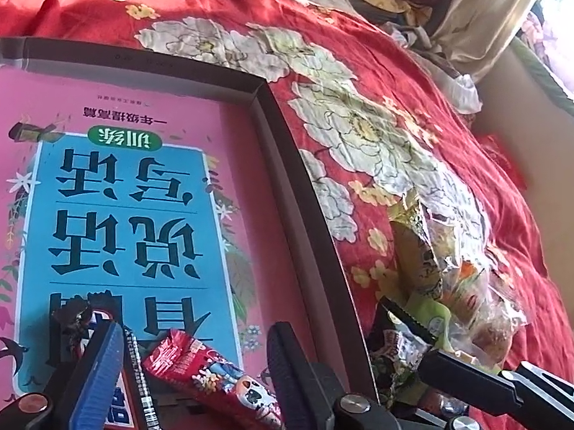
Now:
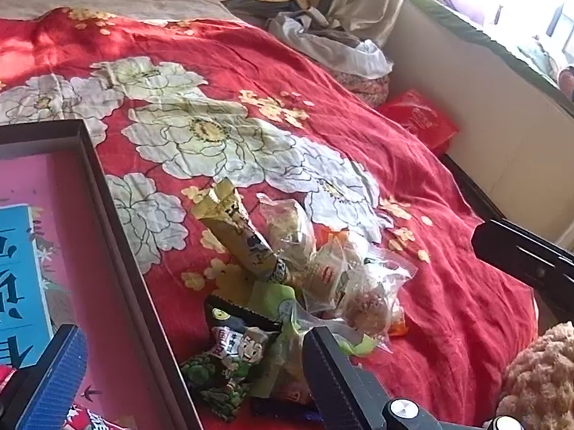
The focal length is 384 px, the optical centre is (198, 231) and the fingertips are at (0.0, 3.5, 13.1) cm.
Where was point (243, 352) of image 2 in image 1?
[409, 359]
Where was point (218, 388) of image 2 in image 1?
[383, 389]
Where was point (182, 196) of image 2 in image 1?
[349, 188]
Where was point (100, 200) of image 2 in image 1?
[283, 169]
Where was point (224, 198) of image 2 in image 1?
[411, 207]
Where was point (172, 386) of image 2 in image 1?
[356, 382]
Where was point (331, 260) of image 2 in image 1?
[475, 290]
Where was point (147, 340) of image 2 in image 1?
[328, 329]
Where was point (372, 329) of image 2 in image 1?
[494, 360]
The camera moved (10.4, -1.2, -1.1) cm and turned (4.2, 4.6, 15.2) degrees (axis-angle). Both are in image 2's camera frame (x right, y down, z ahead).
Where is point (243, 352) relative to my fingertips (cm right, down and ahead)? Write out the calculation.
Match in image 1: (409, 359)
Lens distortion: too large to triangulate
Estimated depth ≈ 21.5 cm
Right of the camera ≈ 2.6 cm
Down from the camera ≈ 7.0 cm
Offset = (right, down, depth) − fingertips = (2.6, 7.0, 21.5) − (0.0, 3.5, 13.1) = (2.6, 3.5, 8.4) cm
Would closing now pinch that exact spot? no
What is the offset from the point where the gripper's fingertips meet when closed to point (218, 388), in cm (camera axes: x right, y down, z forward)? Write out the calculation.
Match in image 1: (383, 389)
Lens distortion: too large to triangulate
Estimated depth ≈ 20.8 cm
Right of the camera ≈ 1.2 cm
Down from the camera ≈ 9.0 cm
Offset = (right, down, depth) − fingertips = (1.2, 9.0, 20.8) − (0.0, 3.5, 13.1) = (1.2, 5.5, 7.7) cm
Would closing now pinch that exact spot? no
